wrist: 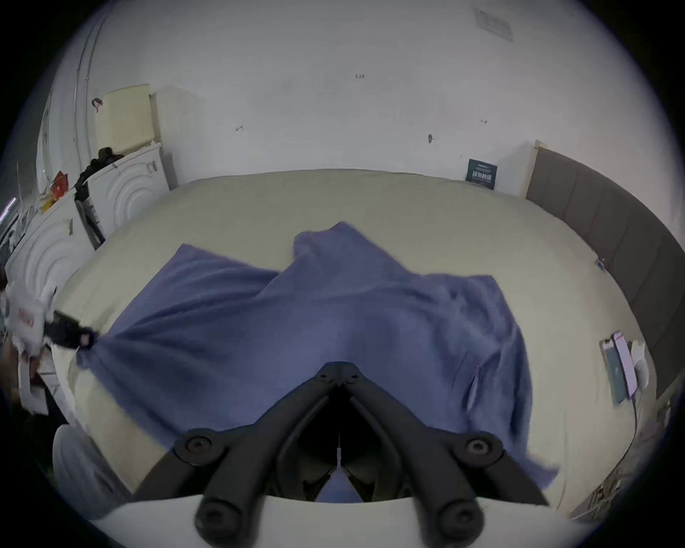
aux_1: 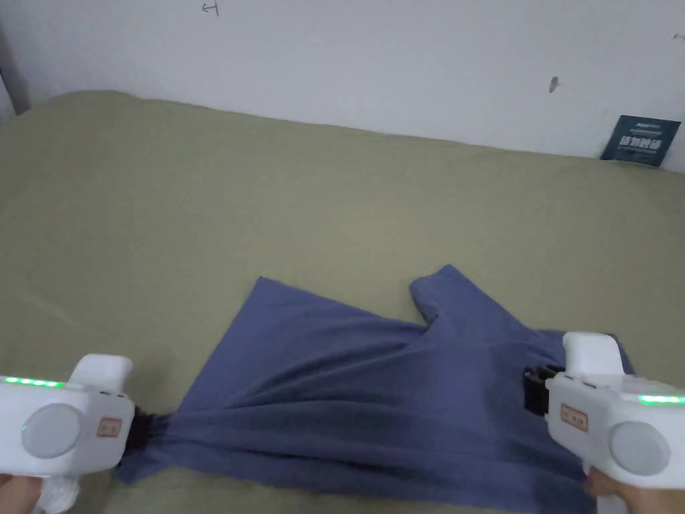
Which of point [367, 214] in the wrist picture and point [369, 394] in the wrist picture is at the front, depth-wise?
point [369, 394] in the wrist picture
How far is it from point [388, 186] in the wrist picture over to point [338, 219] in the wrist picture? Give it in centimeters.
~32.3 cm
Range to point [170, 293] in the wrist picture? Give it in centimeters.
~26.5 cm
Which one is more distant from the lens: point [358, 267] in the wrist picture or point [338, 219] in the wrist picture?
point [338, 219] in the wrist picture
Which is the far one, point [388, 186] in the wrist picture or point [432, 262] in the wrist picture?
point [388, 186] in the wrist picture
